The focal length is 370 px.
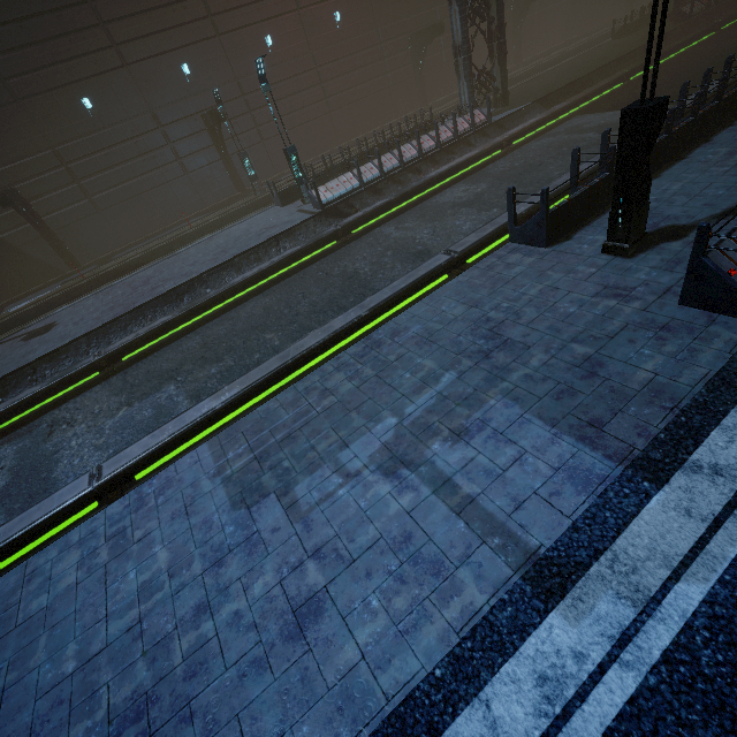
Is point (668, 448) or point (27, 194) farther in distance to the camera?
point (27, 194)

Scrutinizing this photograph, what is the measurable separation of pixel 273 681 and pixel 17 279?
29.6 metres

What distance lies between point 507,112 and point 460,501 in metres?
23.2

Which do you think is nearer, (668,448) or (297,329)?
(668,448)

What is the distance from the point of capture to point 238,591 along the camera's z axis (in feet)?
14.6

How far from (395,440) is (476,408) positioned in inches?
50.8

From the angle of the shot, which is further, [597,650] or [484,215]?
[484,215]

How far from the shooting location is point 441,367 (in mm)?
6367

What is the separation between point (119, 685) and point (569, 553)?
506 centimetres

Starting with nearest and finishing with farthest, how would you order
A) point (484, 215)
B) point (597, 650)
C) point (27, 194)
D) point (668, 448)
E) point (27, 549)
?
point (597, 650) < point (668, 448) < point (27, 549) < point (484, 215) < point (27, 194)

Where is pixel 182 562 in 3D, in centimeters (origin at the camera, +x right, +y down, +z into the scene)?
(-252, 263, 500)

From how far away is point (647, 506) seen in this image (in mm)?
3838

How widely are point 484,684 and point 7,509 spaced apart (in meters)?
11.2

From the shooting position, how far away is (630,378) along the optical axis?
5066 millimetres

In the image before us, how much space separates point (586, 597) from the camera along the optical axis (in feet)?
11.2

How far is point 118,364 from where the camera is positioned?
1273 centimetres

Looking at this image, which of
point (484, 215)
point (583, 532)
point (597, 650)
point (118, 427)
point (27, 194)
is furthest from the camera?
point (27, 194)

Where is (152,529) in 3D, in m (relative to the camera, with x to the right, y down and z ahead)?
(-3.28, 2.44, 5.59)

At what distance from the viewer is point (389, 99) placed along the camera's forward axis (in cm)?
3081

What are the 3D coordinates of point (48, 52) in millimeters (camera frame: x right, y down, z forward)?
(-17141, -16955, 19766)

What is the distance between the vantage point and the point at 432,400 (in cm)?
586

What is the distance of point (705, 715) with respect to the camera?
8.87ft

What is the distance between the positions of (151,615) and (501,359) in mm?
6031
